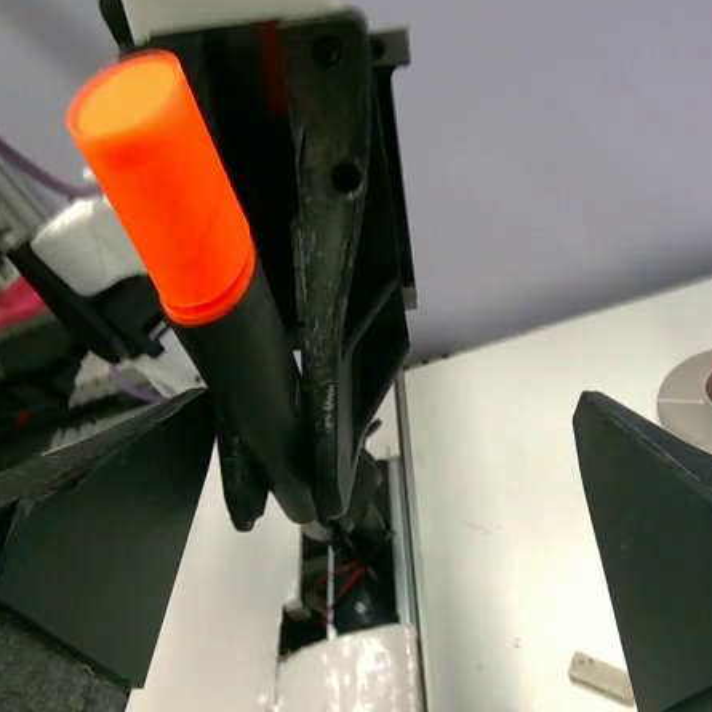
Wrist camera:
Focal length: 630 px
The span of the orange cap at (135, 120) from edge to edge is 1.7 cm.
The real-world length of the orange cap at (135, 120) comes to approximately 4.1 cm.
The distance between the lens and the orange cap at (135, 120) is 8.4 cm.
